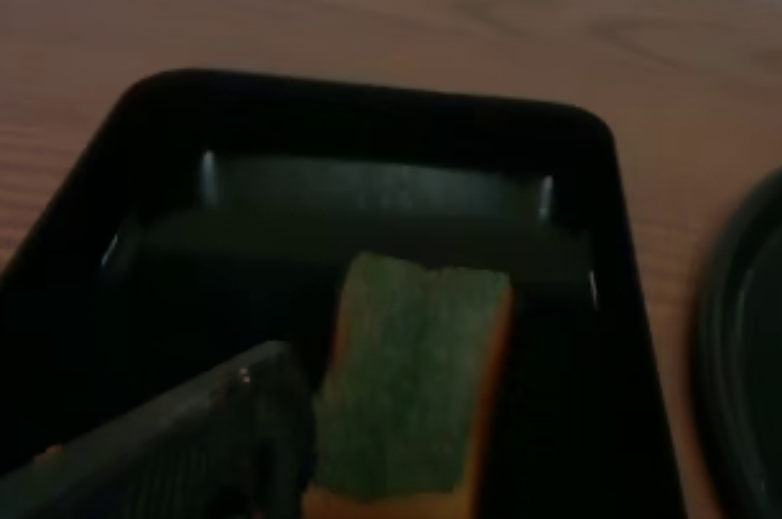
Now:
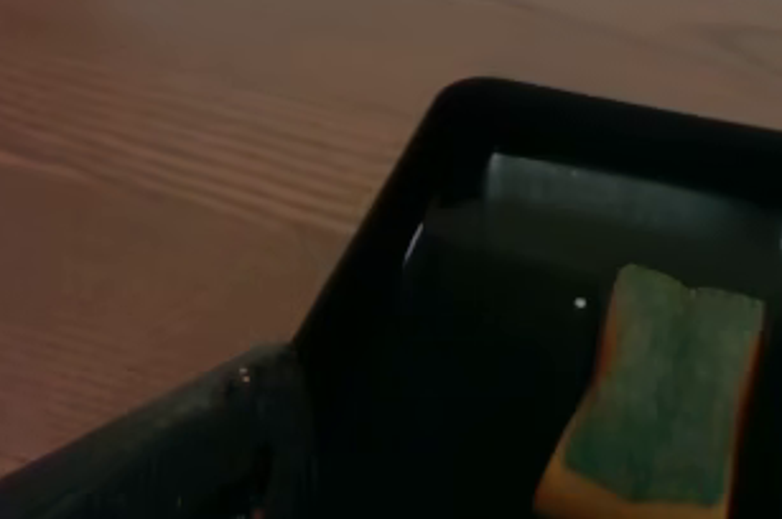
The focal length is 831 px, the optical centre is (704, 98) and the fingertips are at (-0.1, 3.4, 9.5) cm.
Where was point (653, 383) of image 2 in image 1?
[387, 373]
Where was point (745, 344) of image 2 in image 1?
[488, 320]
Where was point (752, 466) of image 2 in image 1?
[505, 442]
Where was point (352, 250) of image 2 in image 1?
[8, 277]
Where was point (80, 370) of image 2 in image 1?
out of view
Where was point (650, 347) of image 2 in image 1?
[384, 336]
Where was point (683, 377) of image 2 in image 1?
[421, 363]
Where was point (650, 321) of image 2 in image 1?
[384, 310]
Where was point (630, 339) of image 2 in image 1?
[361, 331]
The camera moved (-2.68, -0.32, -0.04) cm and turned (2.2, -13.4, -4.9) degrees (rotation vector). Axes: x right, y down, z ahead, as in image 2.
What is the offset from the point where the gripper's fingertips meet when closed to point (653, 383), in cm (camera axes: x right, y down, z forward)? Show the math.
Match in image 1: (387, 373)
Lens distortion: small
With the camera's turn undone = (387, 373) rotated by (-2.2, 13.4, 4.9) degrees = (570, 372)
Shift in x = 570 - 653 = -83 px
Pixels from centre = 570 - 704 = -134 px
Depth = (focal length × move right - pixels from centre × move ahead) / shift = (831 × (-2.68) - (-134) × (-0.04)) / (-83) = (-2227.08 - 5.36) / (-83) = -2232.44 / (-83) = 26.9 cm
Right of the camera = (x - centre x) × depth / focal length = (653 - 704) × 26.9 / 831 = -1.7 cm
Down from the camera = (y - centre y) × depth / focal length = (383 - 98) × 26.9 / 831 = 9.2 cm
Offset = (right, down, depth) - fingertips = (-1.7, 9.2, 26.9) - (-0.1, 3.4, 9.5) = (-1.6, 5.8, 17.4) cm
If I closed now, would that point be between the fingertips? no
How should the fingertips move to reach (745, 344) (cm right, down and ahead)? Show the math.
Match in image 1: (488, 320)
Lens distortion: small
With the camera's turn undone = (488, 320) rotated by (-2.2, 13.4, 4.9) degrees = (667, 336)
Shift in x = 667 - 745 = -78 px
Pixels from centre = 667 - 704 = -37 px
Depth = (focal length × move right - pixels from centre × move ahead) / shift = (831 × (-2.68) - (-37) × (-0.04)) / (-78) = (-2227.08 - 1.48) / (-78) = -2228.56 / (-78) = 28.6 cm
Right of the camera = (x - centre x) × depth / focal length = (745 - 704) × 28.6 / 831 = 1.4 cm
Down from the camera = (y - centre y) × depth / focal length = (344 - 98) × 28.6 / 831 = 8.5 cm
Offset = (right, down, depth) - fingertips = (1.4, 8.5, 28.6) - (-0.1, 3.4, 9.5) = (1.5, 5.1, 19.1) cm
If I closed now, would that point be between the fingertips? no
